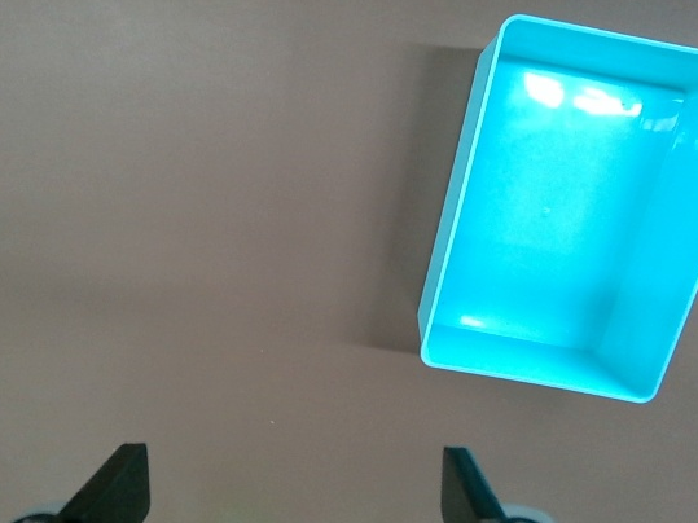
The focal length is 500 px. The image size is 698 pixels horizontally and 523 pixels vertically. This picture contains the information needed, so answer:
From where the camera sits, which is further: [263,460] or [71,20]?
[263,460]

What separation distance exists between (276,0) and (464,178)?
26.6 centimetres

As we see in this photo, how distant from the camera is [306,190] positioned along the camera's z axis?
0.555 meters

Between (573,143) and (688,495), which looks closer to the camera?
(573,143)

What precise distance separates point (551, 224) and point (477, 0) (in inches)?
9.74

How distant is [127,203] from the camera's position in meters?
0.555

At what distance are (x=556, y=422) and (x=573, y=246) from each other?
0.733 feet

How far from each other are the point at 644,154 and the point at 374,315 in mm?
341

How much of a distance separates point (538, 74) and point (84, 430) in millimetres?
679

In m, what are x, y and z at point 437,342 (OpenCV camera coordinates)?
(0.092, 0.086, 0.529)

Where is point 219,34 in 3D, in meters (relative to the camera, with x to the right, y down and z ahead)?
(-0.134, -0.234, 0.517)

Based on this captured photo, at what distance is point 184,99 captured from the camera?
0.531 meters

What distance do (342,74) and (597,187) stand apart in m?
0.302

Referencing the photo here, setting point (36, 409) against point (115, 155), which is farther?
point (36, 409)

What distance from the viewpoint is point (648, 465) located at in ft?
2.091

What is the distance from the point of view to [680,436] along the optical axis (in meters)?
0.629

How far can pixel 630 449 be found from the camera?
24.89 inches

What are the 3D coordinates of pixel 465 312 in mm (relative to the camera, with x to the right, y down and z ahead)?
(136, 60, 589)

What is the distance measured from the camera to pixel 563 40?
18.01 inches

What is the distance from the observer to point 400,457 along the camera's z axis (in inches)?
24.87

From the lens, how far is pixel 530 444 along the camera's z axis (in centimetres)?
62.9
